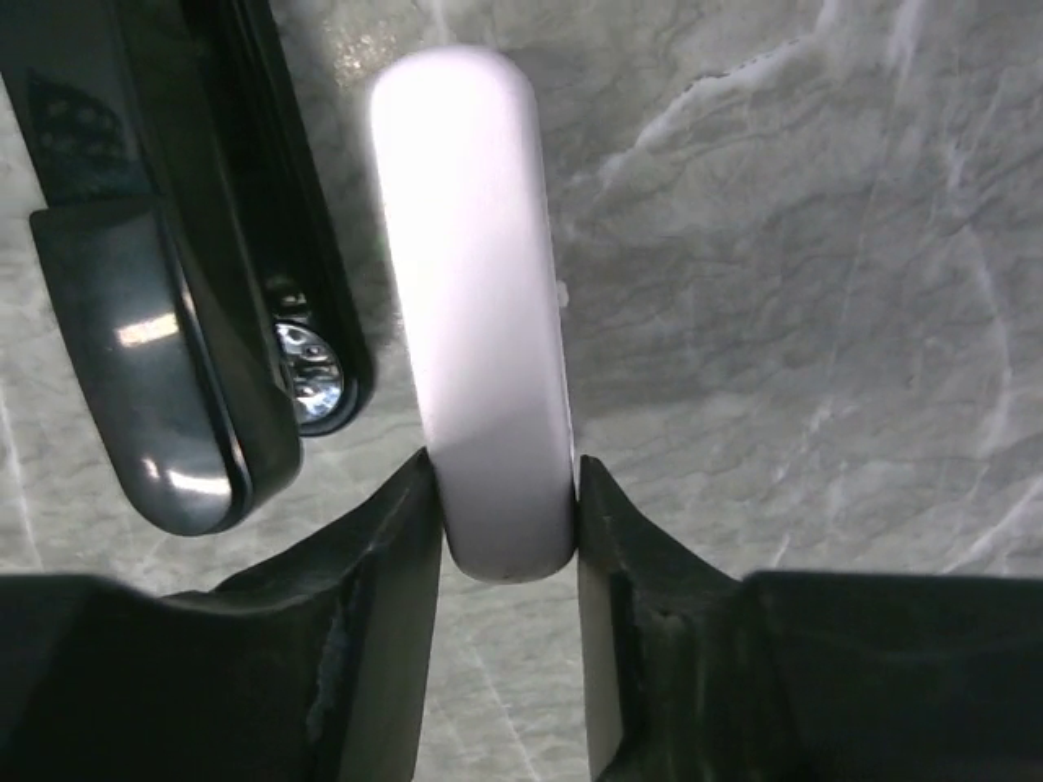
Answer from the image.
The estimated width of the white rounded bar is 1.1 inches.
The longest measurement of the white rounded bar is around 4.1 inches.
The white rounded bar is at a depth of 4.5 inches.
